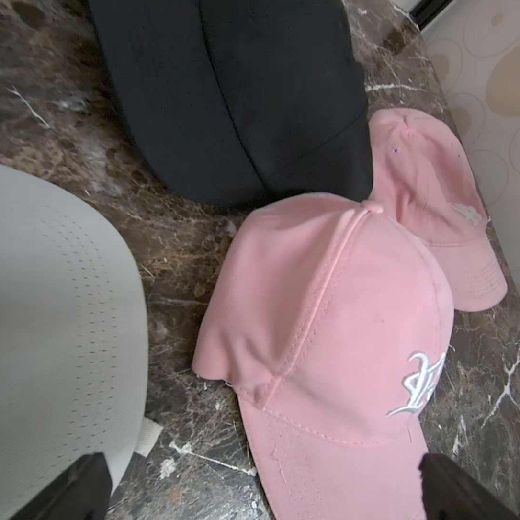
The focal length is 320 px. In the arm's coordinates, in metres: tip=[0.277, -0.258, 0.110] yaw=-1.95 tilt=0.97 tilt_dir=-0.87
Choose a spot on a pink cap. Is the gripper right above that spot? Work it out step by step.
Pink cap: at (325, 333)
Going straight down, the gripper lands at: (157, 443)
Gap right in the image ≈ 0.059 m
Gap up in the image ≈ 0.050 m
Image right, in the arm's axes = (cos(yaw), sin(yaw)) = (cos(-1.95), sin(-1.95)) = (-0.370, -0.929)
Image up, in the arm's axes = (-sin(yaw), cos(yaw)) = (0.929, -0.370)
Move = gap right · image right + gap up · image up = 0.059 · (-0.370, -0.929) + 0.050 · (0.929, -0.370) = (0.025, -0.073) m
Goal = tip + move = (0.277, -0.258) + (0.025, -0.073) = (0.302, -0.331) m
Distance to move = √(0.025² + (-0.073)²) = 0.077 m
Lined up (within 0.02 m)? 0.077 ≥ 0.02, so no
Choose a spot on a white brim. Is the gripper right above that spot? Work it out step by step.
White brim: at (44, 400)
Going straight down, the gripper lands at: (157, 443)
Gap right in the image ≈ -0.056 m
Gap up in the image ≈ 0.020 m
Image right, in the arm's axes = (cos(yaw), sin(yaw)) = (cos(-1.95), sin(-1.95)) = (-0.370, -0.929)
Image up, in the arm's axes = (-sin(yaw), cos(yaw)) = (0.929, -0.370)
Move = gap right · image right + gap up · image up = -0.056 · (-0.370, -0.929) + 0.020 · (0.929, -0.370) = (0.039, 0.045) m
Goal = tip + move = (0.277, -0.258) + (0.039, 0.045) = (0.316, -0.213) m
Distance to move = √(0.039² + 0.045²) = 0.060 m
Lined up (within 0.02 m)? 0.060 ≥ 0.02, so no
